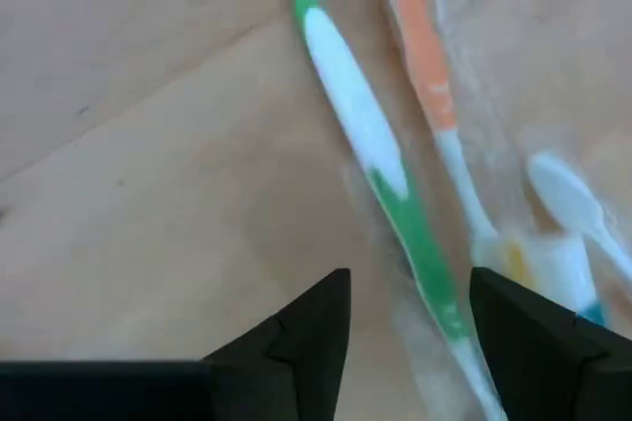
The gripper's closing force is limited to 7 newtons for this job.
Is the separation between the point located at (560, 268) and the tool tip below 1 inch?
no
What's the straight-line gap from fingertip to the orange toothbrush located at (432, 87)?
about 2.5 inches
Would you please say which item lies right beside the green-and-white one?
The orange-and-white toothbrush lies next to it.
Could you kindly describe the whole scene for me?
Two toothbrushes, one green and white and the other orange and white, lie on a light wood-coloured surface with clear plastic wrapping around them. On the right there is a white spoon-shaped item and a small whitish object with yellow and blue-green markings. The dark jaws of a gripper reach in from the bottom, and the image is rather blurry.
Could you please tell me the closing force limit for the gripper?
7 newtons
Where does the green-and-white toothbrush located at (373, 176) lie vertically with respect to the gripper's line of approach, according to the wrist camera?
1.0 inches up
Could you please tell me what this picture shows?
A gripper's dark jaws are above a light wood-coloured surface holding a green-and-white toothbrush, an orange-and-white one and a few other small items.
